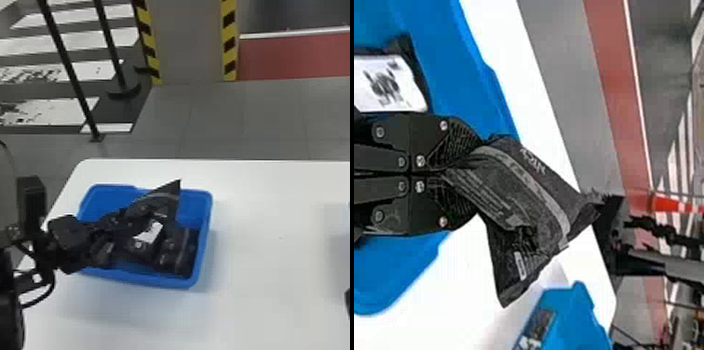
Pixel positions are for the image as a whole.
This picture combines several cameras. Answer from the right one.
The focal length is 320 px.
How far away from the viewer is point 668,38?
4269 mm

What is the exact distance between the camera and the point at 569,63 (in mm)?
2115

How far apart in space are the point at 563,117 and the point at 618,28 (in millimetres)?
1359

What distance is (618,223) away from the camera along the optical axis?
212.5cm

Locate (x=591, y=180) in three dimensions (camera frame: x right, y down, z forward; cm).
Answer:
(50.9, 4.2, 253.2)

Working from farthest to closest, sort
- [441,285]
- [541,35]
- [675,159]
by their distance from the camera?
[675,159]
[541,35]
[441,285]

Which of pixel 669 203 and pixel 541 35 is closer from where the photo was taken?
pixel 541 35

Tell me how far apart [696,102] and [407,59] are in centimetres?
748.9

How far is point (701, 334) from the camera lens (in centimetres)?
742.4

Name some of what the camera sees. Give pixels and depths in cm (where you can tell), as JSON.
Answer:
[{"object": "held packet", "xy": [532, 209]}, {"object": "white label", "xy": [382, 84], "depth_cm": 29.7}]

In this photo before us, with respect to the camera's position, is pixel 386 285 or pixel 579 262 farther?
pixel 579 262

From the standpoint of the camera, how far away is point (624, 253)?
6.956 ft

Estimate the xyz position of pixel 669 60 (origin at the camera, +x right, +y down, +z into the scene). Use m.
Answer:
(2.117, -1.739, 4.472)

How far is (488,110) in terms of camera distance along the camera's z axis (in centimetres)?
37.5

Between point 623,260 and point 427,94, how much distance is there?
2035 mm

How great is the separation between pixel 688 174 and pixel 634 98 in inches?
161.25

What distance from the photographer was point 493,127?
1.271 feet

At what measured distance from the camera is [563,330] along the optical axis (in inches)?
26.51
